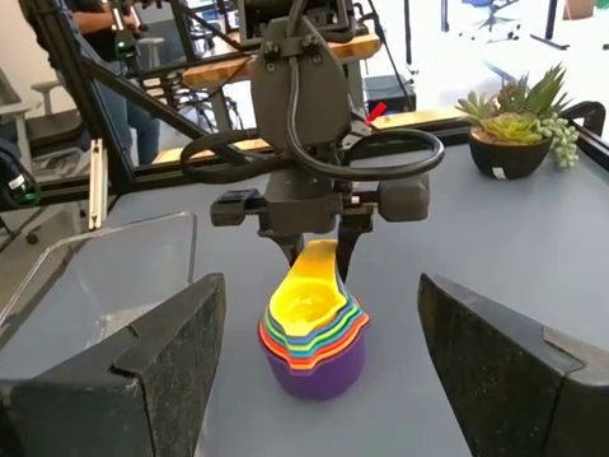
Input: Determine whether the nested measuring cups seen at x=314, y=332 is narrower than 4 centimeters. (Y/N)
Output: N
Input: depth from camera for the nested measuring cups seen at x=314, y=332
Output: 29.6 centimeters.
